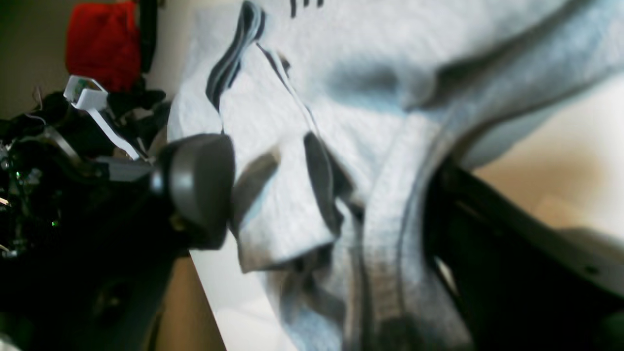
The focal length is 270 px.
The spot at pixel [231, 307] is how far from the camera?
(A) 117 mm
(B) 35 mm
(C) 214 mm
(D) 64 mm
Answer: C
Range to the spot at pixel [224, 293]?
(A) 70 mm
(B) 103 mm
(C) 226 mm
(D) 153 mm
Answer: C
